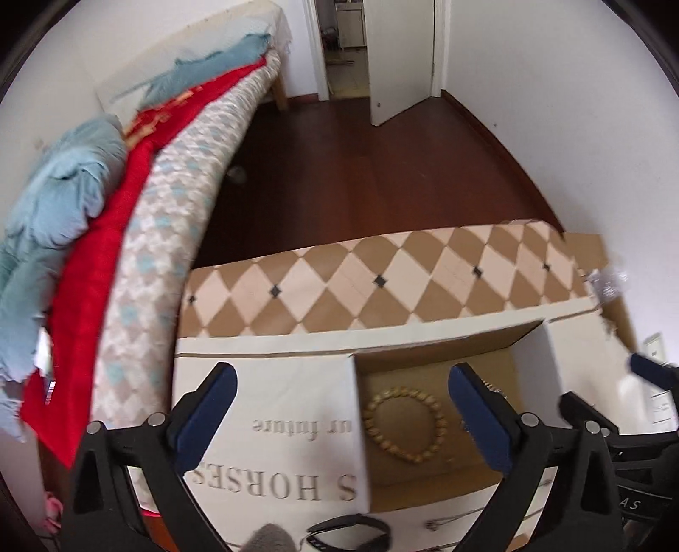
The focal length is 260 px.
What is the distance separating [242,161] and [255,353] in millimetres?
1341

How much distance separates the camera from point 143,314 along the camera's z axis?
304mm

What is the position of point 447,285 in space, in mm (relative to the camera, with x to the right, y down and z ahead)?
(121, -3, 283)

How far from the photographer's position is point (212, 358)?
0.874 feet

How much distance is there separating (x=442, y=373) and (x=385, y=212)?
814mm

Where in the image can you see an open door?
(399, 59)

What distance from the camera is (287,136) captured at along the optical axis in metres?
1.348

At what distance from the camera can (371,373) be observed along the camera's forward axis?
240mm

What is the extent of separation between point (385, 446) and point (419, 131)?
5.085ft

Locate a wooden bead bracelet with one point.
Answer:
(405, 424)

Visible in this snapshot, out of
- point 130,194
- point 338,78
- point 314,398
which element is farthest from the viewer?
point 338,78

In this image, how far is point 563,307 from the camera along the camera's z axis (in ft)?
0.820

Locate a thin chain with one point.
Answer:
[441, 522]

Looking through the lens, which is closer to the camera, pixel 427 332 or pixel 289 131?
pixel 427 332

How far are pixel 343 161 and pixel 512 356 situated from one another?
115.7 cm

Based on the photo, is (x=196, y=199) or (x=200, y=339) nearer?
(x=200, y=339)

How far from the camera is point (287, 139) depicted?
1328 mm

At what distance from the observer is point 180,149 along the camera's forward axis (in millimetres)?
489

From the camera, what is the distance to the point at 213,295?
1.005 feet

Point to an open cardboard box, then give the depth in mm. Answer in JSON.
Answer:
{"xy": [437, 352], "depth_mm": 209}

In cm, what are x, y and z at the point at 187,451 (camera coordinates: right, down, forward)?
(-4.8, 5.1, 5.9)

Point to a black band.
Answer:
[352,533]
